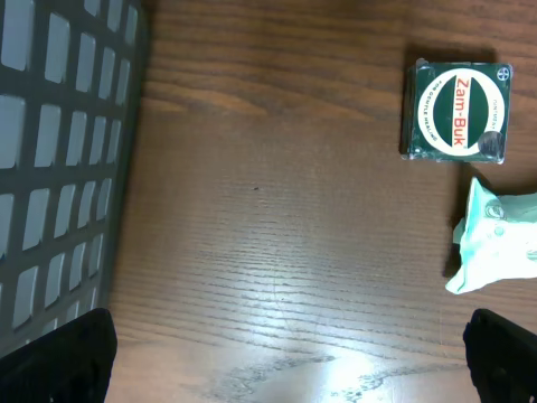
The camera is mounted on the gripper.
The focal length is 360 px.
width across the green Zam-Buk tin = 6.4 centimeters
depth to the green Zam-Buk tin = 23.3 centimeters
